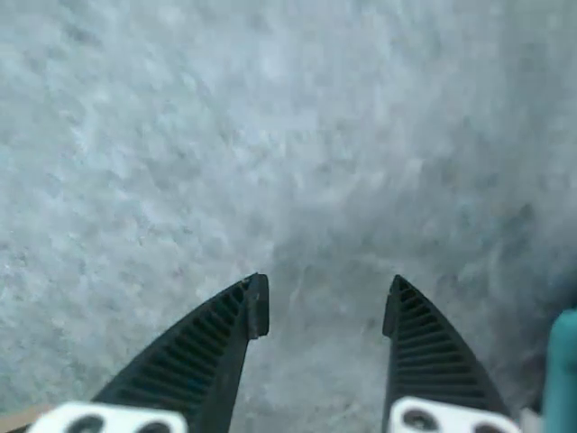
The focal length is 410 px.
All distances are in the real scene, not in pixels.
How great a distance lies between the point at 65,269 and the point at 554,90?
15.3 cm

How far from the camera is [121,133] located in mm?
113

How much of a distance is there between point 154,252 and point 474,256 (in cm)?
10.1

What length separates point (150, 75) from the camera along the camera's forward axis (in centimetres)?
10.8

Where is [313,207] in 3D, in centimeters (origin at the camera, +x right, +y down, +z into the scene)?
(0.9, -0.2, 12.3)

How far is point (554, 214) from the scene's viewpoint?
0.130m

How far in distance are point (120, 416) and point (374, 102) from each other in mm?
95

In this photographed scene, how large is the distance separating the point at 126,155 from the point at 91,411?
0.221 ft

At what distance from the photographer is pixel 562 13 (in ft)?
0.363

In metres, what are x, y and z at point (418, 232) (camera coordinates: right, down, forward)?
(0.042, 0.006, 0.129)

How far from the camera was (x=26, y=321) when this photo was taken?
0.130 m

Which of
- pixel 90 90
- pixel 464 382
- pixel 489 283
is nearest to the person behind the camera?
pixel 464 382

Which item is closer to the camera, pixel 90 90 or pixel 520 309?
pixel 90 90

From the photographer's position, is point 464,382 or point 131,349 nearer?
point 464,382

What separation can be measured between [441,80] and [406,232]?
0.045m

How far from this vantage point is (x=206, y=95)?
111 millimetres

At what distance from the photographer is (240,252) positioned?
0.415 ft

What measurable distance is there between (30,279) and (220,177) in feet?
0.220

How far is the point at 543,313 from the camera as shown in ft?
0.465

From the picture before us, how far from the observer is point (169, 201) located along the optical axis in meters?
0.120

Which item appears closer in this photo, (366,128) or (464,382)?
(464,382)

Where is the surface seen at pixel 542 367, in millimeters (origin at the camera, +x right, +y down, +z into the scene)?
(94, 56, 149)

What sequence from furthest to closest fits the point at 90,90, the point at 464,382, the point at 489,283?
the point at 489,283, the point at 90,90, the point at 464,382
